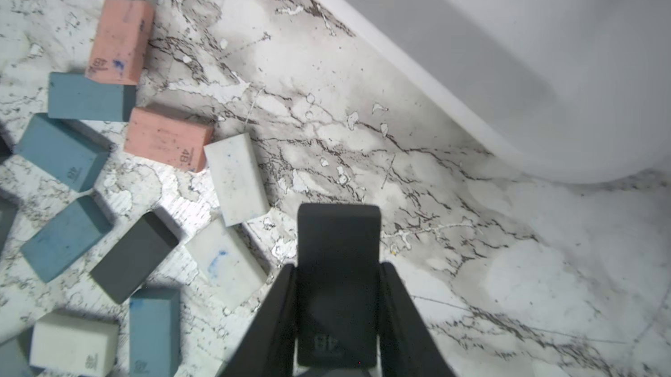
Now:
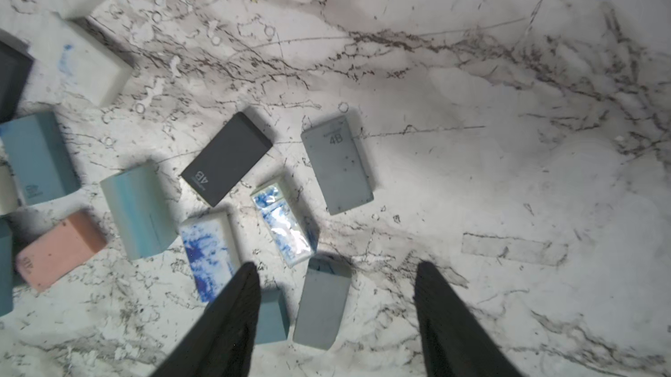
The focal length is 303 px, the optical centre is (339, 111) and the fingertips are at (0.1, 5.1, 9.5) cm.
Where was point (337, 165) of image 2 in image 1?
out of view
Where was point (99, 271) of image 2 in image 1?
out of view
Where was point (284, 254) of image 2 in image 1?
out of view
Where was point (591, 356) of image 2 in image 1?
out of view
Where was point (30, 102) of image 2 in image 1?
[162, 274]
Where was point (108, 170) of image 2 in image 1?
[211, 358]
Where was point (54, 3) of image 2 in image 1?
[222, 211]
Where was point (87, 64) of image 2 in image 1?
[234, 272]
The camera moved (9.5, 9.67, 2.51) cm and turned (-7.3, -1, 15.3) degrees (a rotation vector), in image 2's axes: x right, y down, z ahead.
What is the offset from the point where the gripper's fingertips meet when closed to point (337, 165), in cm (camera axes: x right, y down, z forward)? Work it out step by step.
Match in image 1: out of view, so can't triangulate
Depth by eye ≈ 15.7 cm
Right of the camera ≈ -0.1 cm
Down from the camera ≈ 2.6 cm
From the fingertips = (right, down, depth) − fingertips = (-0.1, 2.6, 15.7) − (0.1, 5.1, 9.5) = (-0.2, -2.5, 6.2) cm
If I closed now, would that point be between the fingertips? no
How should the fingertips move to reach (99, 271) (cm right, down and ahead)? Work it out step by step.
Match in image 1: out of view, so can't triangulate
Depth by eye ≈ 18.1 cm
Right of the camera ≈ -14.4 cm
Down from the camera ≈ 9.0 cm
From the fingertips = (right, down, depth) − fingertips = (-14.4, 9.0, 18.1) − (0.1, 5.1, 9.5) = (-14.5, 3.9, 8.6) cm
If I closed now, would that point be between the fingertips? no
